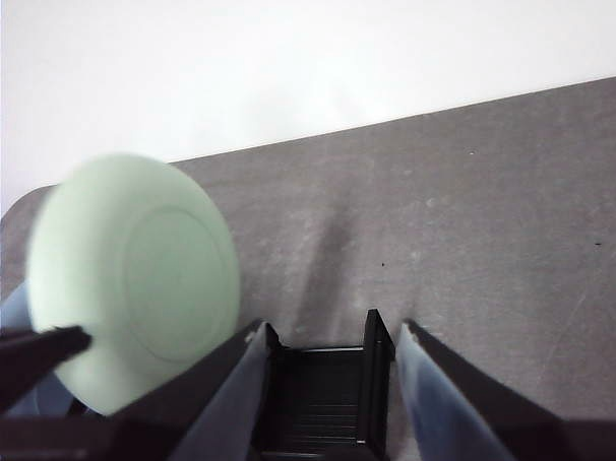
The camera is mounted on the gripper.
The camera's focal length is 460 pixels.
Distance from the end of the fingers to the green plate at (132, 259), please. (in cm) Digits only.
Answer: 21.8
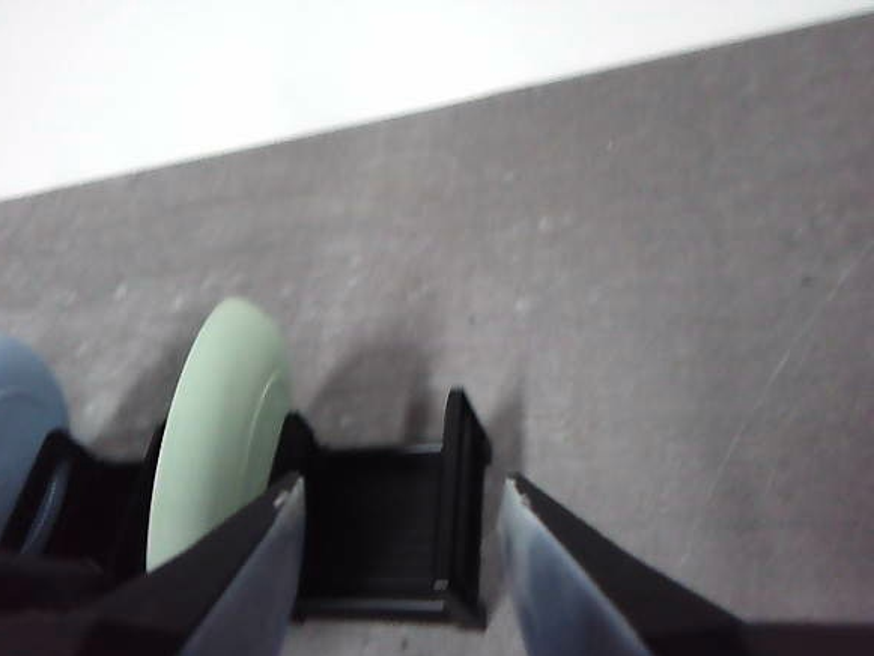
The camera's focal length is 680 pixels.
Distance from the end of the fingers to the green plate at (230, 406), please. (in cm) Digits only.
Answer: 19.7
